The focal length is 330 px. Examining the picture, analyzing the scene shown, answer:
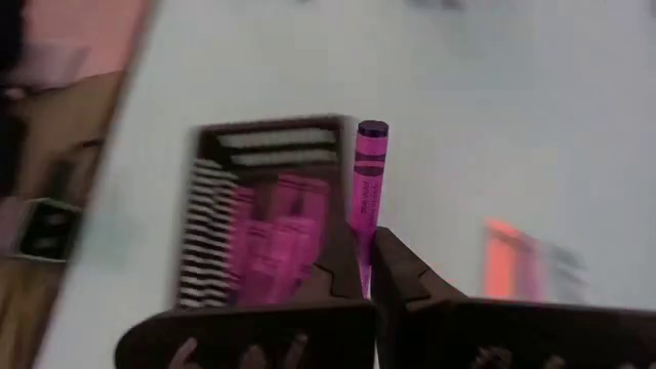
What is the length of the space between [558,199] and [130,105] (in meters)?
0.378

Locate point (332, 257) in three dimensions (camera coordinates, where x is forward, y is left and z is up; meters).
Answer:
(0.081, 0.000, -0.018)

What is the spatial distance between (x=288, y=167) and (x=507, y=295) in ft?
0.599

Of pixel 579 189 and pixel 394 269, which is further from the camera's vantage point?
pixel 579 189

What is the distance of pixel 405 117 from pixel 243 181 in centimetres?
14.4

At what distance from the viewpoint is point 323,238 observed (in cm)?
25.0

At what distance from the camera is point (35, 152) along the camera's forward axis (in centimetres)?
31.2

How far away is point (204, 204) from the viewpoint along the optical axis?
9.27 inches

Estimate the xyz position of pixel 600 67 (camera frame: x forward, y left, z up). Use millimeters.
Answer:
(268, -217, 96)

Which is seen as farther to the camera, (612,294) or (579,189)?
(579,189)

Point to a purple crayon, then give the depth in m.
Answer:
(366, 190), 0.094 m

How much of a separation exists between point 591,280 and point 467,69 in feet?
0.605

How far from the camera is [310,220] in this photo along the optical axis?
0.252 meters

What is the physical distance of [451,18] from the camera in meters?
0.302

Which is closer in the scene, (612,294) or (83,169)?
(612,294)

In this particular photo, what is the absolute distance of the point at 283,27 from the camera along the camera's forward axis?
1.065 ft

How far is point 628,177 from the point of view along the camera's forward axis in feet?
0.783

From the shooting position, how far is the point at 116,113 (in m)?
0.316
